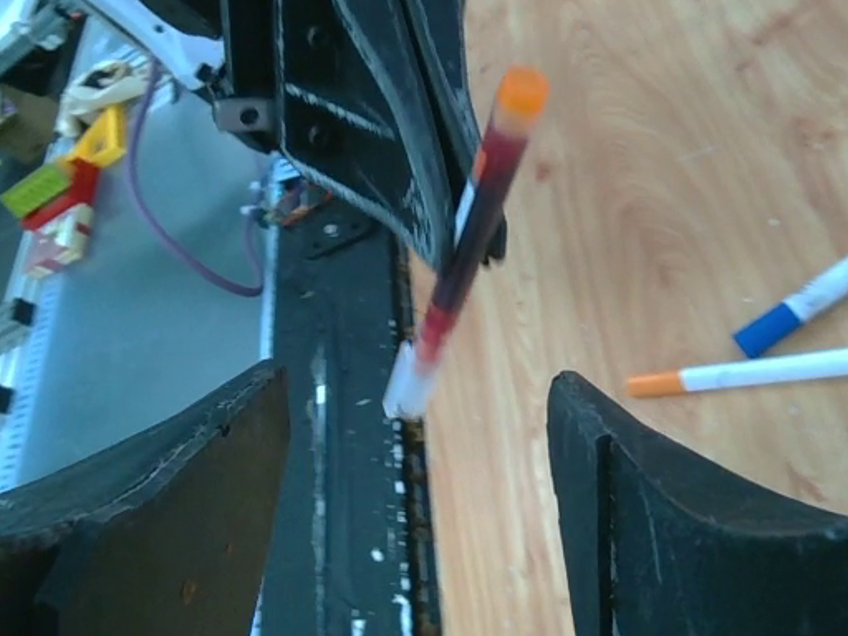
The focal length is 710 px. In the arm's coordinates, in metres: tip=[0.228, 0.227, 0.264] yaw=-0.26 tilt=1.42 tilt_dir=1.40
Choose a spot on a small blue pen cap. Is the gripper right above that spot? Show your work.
Small blue pen cap: pixel (770, 328)
Where the gripper would land: (692, 563)
Offset right in the picture ≈ 0.059 m
Offset up in the picture ≈ 0.104 m
Picture right, in the arm's axes = (cos(yaw), sin(yaw)) = (cos(-0.26), sin(-0.26)) = (0.966, -0.257)
Picture up, in the arm's axes = (-sin(yaw), cos(yaw)) = (0.257, 0.966)
Move = offset right · picture right + offset up · picture up = 0.059 · (0.966, -0.257) + 0.104 · (0.257, 0.966) = (0.084, 0.085) m
New position = tip + move = (0.228, 0.227) + (0.084, 0.085) = (0.312, 0.312) m
Distance to move = √(0.084² + 0.085²) = 0.120 m
Lined up (within 0.02 m)? 0.120 ≥ 0.02, so no
